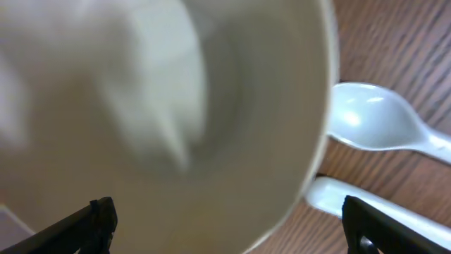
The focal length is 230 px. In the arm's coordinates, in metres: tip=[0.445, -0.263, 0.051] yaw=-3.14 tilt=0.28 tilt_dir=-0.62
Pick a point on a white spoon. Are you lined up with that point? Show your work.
White spoon: at (376, 123)
Spot straight below the gripper: (243, 157)
Offset right in the picture ≈ 0.070 m
Offset up in the picture ≈ 0.029 m
Picture right, in the arm's axes = (cos(yaw), sin(yaw)) = (cos(-3.14), sin(-3.14)) = (-1.000, -0.002)
Picture up, in the arm's axes = (-sin(yaw), cos(yaw)) = (0.002, -1.000)
Move = offset right * picture right + offset up * picture up = 0.070 * (-1.000, -0.002) + 0.029 * (0.002, -1.000) = (-0.070, -0.029) m
New position = tip + move = (0.445, -0.263) + (-0.070, -0.029) = (0.375, -0.292) m
Length of the move = sqrt((-0.070)^2 + (-0.029)^2) = 0.076 m
Lined up (within 0.02 m)? 0.076 >= 0.02, so no
